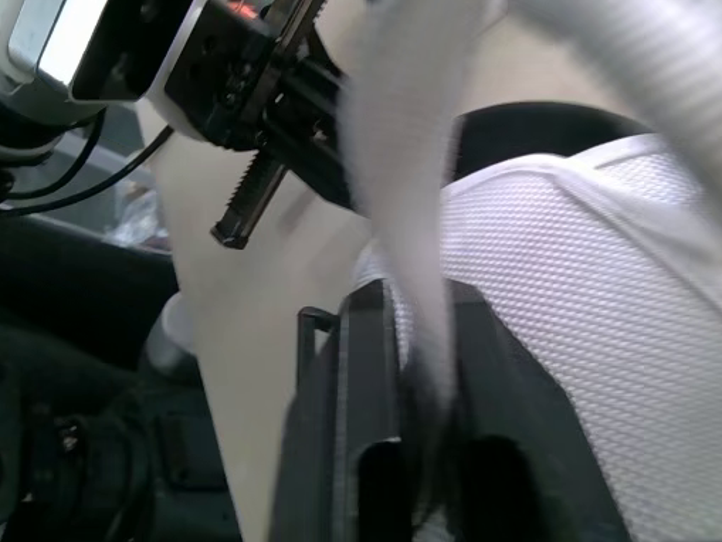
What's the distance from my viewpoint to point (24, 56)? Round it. 14 cm
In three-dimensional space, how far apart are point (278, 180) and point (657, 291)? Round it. 15 cm
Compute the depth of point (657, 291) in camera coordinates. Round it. 8 cm
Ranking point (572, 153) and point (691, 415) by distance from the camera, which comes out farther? point (572, 153)
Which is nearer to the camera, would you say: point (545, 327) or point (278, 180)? point (545, 327)
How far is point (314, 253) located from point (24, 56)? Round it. 11 cm
